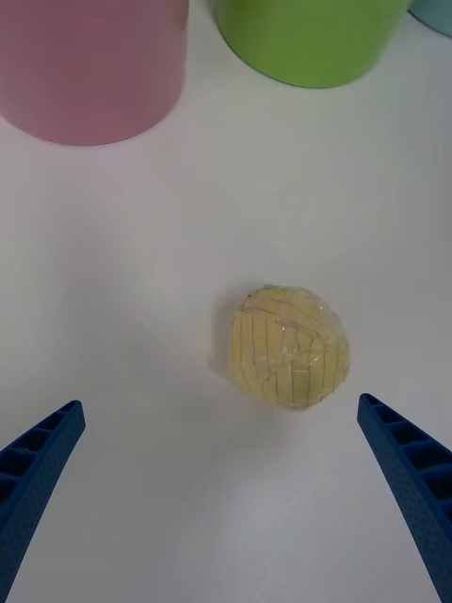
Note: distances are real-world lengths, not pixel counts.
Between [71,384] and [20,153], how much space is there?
0.166m

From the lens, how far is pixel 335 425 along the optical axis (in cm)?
22.5

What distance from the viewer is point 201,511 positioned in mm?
203

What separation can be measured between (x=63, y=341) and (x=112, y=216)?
0.089m

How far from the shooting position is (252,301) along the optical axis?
0.654 feet

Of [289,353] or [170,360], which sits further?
[170,360]

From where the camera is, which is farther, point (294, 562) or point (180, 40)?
point (180, 40)

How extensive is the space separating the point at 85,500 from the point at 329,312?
0.164 meters

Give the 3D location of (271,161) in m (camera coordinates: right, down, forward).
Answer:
(0.035, -0.107, 0.278)

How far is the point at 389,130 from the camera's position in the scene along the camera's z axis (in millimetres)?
300

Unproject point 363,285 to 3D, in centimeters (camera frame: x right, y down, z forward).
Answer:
(9.6, -1.2, 25.4)

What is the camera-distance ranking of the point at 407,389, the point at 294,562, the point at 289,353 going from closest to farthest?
the point at 289,353 → the point at 294,562 → the point at 407,389

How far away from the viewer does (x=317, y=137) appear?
290mm

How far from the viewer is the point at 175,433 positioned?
21.4 centimetres

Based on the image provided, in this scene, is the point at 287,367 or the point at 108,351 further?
the point at 108,351

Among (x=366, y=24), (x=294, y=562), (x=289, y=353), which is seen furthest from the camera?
(x=366, y=24)

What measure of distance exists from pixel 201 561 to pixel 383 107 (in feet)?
1.156

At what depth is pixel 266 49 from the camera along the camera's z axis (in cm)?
28.1

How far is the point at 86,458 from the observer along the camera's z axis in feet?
0.672

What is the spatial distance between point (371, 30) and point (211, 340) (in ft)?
0.819

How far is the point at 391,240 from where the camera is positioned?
26.7cm

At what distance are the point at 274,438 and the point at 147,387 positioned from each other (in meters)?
0.081

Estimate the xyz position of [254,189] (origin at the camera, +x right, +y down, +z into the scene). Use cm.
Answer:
(2.2, -8.2, 26.9)
